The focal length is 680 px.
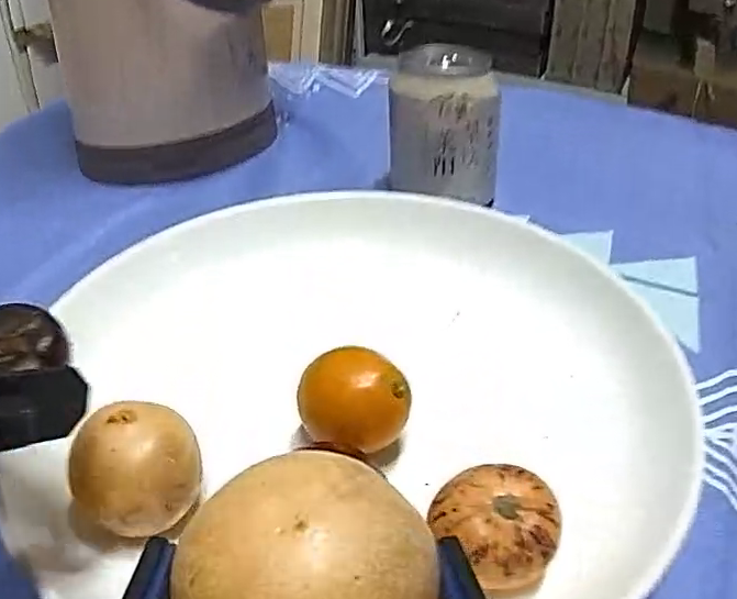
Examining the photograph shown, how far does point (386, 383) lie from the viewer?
0.714 ft

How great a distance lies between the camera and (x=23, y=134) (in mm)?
537

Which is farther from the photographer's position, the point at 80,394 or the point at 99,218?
the point at 99,218

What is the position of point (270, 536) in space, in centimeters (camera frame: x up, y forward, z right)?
(-3.5, 9.5, -1.4)

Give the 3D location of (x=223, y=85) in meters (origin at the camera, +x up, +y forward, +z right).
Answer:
(0.148, 0.437, -0.095)

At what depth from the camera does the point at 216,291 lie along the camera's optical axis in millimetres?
311

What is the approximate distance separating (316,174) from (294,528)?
1.203 ft

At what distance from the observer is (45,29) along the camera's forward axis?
134.9 cm

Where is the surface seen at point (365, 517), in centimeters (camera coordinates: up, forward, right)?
(-3.3, 9.9, 0.0)

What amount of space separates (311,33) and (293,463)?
130.3cm

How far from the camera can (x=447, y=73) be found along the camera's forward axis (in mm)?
354

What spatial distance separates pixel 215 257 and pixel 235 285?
0.056ft

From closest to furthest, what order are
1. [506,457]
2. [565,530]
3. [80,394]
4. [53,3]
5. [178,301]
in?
[80,394] < [565,530] < [506,457] < [178,301] < [53,3]

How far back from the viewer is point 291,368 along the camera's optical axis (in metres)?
0.28

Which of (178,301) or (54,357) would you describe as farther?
(178,301)

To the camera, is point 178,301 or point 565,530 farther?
point 178,301

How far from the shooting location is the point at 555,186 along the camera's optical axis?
42.9cm

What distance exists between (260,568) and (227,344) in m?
0.21

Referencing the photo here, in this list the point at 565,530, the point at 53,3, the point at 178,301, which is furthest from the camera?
the point at 53,3

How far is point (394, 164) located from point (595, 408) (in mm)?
204

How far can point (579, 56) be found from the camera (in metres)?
1.25

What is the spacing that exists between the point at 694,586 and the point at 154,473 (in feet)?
0.60

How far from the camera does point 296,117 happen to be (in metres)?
0.52
